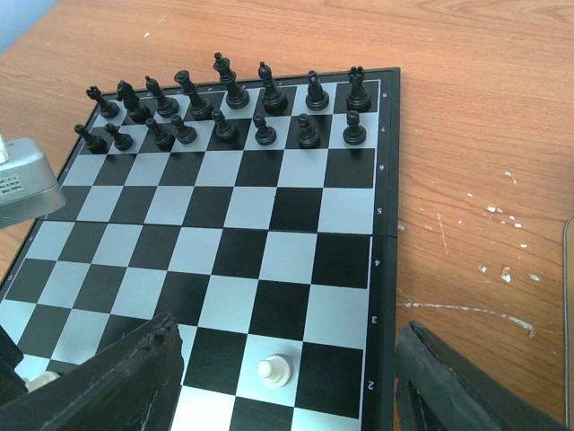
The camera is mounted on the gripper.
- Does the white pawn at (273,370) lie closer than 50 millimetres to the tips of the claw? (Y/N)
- N
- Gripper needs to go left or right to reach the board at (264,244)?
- From what I can see, left.
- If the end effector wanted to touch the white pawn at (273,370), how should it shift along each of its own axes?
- Move the gripper 8 millimetres left, 77 millimetres down and 49 millimetres forward.
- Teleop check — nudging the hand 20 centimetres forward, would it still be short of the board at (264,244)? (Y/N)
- N
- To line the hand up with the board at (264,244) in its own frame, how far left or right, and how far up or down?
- To line the gripper up with the board at (264,244) in its own frame, it should move 17 millimetres left and 45 millimetres down.
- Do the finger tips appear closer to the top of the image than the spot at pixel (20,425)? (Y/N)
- Y.
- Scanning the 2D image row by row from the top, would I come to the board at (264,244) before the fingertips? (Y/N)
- Y.
